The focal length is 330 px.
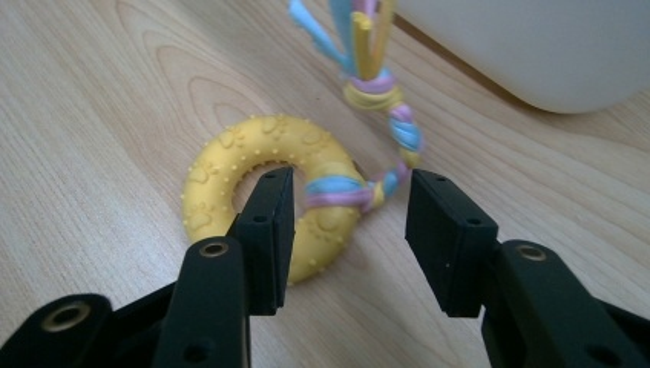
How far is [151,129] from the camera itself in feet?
0.517

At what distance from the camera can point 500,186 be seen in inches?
5.68

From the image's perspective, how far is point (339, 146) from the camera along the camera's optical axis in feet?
0.435

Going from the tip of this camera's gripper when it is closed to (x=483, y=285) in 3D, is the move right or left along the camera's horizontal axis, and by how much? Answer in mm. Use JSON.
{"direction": "right", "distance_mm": 28}

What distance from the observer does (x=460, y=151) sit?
151 millimetres

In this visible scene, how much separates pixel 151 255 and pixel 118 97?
0.084 m

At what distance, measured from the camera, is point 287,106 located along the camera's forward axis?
161mm

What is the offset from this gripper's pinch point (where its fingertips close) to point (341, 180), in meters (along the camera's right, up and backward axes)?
(-0.003, 0.010, -0.012)

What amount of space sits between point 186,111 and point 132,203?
1.96 inches

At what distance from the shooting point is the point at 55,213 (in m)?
0.143

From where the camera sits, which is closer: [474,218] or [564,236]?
[474,218]

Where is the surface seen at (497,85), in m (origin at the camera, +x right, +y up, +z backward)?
(0.086, 0.049, -0.163)

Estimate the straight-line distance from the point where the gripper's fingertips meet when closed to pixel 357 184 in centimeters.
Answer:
1.7

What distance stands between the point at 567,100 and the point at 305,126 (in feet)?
0.360

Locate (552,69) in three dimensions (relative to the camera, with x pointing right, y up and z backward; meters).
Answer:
(0.090, 0.045, -0.129)

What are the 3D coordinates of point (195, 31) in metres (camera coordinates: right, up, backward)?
(-0.070, 0.084, -0.180)

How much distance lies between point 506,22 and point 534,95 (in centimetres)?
3.5

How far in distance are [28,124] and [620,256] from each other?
0.884ft

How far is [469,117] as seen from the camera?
0.157m

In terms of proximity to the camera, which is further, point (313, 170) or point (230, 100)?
point (230, 100)

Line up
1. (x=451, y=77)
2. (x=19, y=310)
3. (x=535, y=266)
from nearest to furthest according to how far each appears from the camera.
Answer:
(x=535, y=266) → (x=19, y=310) → (x=451, y=77)

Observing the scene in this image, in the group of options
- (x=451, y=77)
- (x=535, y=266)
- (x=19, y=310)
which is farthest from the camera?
(x=451, y=77)

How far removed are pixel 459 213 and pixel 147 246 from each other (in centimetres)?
12.2

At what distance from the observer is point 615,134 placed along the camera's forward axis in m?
0.153

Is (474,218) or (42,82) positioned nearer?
(474,218)

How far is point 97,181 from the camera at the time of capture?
148 millimetres

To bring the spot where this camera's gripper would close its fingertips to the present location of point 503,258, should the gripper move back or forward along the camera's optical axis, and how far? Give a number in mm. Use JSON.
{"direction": "back", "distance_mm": 42}
